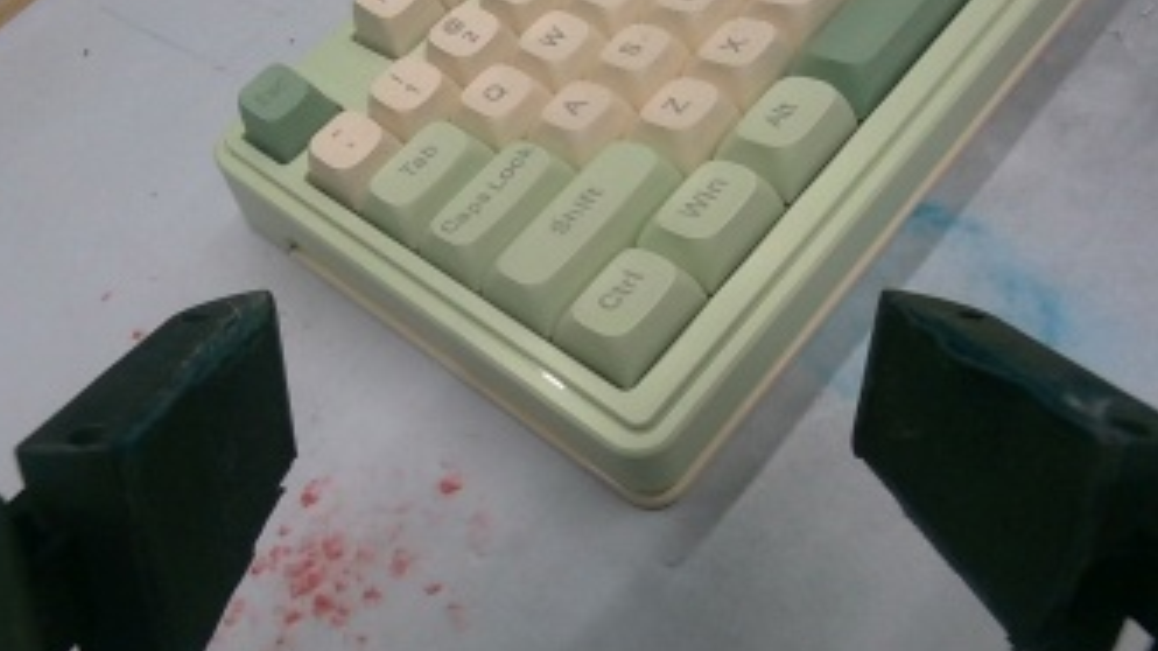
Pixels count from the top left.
(1) Do you know how wide the Ctrl key near (624, 320) is, in inches?
Solution: 0.9 inches
(2) Now find how far the keyboard near (592, 162) is from the Ctrl key near (624, 320). (Unit: inches)
Solution: 1.5 inches
(3) Depth of the keyboard from the viewer, in inches?
Solution: 5.8 inches
